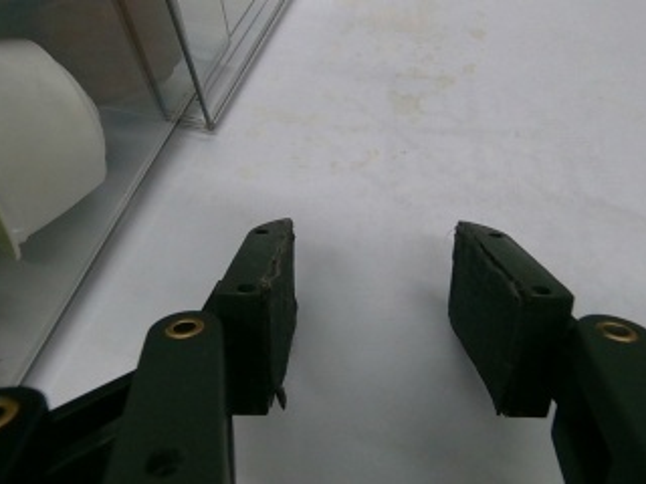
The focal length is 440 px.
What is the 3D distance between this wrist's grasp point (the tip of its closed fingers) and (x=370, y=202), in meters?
0.025

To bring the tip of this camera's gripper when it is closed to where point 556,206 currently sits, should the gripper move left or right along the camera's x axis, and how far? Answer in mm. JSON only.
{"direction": "right", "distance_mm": 56}

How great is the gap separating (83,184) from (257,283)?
63mm

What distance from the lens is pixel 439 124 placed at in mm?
145

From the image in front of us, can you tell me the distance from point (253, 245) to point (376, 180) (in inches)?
2.29

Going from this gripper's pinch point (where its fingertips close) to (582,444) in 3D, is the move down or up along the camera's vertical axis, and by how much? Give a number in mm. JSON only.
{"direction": "down", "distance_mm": 22}

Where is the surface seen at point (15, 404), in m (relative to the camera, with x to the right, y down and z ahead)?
(-0.038, 0.020, 0.056)

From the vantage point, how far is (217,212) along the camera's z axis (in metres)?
0.115

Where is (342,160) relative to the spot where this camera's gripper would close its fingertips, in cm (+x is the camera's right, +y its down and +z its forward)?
(-0.7, -3.2, 2.6)

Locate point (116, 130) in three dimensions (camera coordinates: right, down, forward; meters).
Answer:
(-0.069, -0.037, 0.148)

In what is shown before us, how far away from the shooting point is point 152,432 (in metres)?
0.050

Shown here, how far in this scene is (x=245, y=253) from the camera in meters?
0.085

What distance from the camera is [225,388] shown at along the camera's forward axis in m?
0.058

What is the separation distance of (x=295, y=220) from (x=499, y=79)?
0.098 metres

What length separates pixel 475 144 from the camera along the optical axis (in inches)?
5.51

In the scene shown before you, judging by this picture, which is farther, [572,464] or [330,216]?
[330,216]

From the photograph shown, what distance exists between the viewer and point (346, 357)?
9.2 centimetres

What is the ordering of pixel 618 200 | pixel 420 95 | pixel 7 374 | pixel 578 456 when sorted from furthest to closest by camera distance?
pixel 420 95 → pixel 618 200 → pixel 7 374 → pixel 578 456

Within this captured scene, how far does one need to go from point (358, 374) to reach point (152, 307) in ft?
0.157

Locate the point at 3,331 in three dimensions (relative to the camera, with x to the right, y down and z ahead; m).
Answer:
(-0.080, 0.023, 0.112)

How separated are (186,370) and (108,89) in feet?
0.313

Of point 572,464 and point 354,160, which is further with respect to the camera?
point 354,160

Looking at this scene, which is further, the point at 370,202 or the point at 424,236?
the point at 370,202

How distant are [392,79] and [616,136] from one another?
0.254 feet

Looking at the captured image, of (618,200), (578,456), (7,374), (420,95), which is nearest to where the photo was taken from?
(578,456)

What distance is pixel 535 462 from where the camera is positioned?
0.082 m

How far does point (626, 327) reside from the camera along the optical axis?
0.215ft
